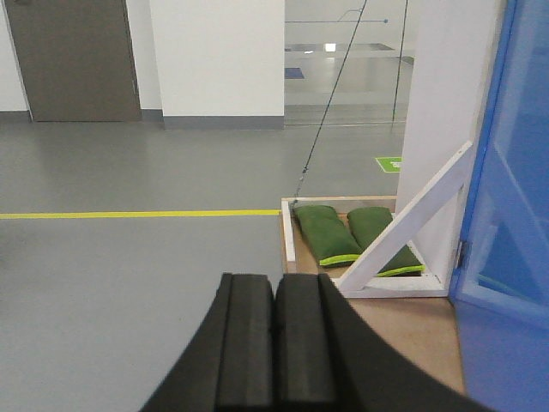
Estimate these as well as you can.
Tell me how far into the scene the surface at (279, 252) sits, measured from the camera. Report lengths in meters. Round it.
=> ~1.80 m.
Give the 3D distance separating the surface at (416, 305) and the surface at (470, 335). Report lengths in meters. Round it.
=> ~0.28 m.
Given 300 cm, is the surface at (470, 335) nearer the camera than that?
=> Yes.
